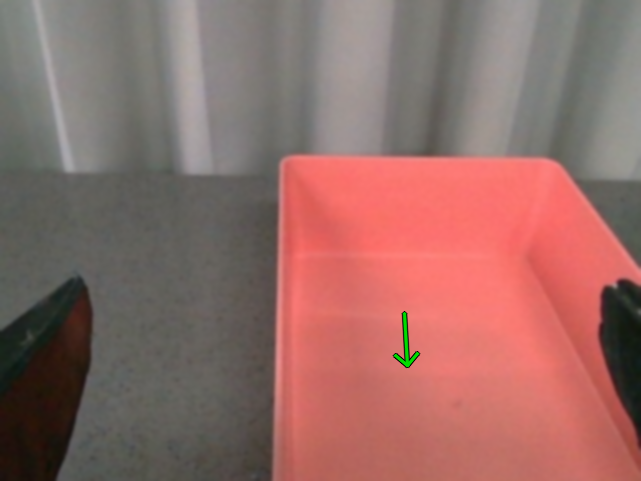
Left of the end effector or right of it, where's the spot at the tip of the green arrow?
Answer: right
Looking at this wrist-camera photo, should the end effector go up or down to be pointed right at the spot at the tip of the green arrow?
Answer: down
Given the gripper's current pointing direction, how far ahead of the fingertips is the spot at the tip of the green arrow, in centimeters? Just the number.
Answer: 24.8
